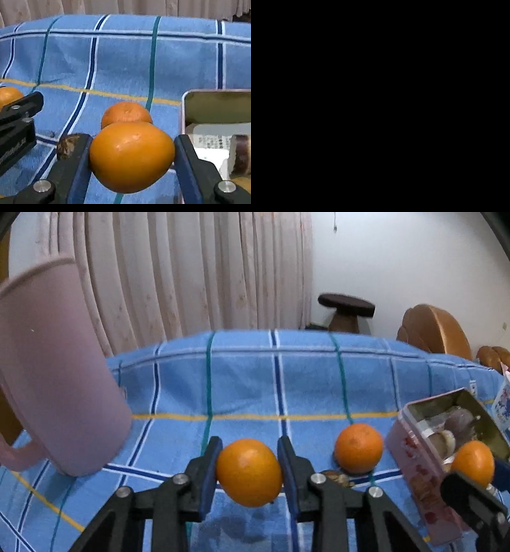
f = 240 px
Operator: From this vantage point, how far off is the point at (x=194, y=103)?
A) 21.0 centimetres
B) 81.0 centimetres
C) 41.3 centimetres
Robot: A
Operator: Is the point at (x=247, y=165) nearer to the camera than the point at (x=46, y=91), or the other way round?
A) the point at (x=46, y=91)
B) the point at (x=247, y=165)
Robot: B
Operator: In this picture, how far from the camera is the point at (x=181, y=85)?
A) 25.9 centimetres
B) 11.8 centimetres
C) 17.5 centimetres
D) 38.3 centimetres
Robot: A
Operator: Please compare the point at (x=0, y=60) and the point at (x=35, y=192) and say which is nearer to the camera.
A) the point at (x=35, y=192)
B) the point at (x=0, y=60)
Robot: A
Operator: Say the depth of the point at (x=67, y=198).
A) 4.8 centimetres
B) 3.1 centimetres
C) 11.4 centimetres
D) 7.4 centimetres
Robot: D
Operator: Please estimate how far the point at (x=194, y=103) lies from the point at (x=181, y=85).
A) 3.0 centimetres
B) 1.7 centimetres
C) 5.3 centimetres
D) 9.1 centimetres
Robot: C
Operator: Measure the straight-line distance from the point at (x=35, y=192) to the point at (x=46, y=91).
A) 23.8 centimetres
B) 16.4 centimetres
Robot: A
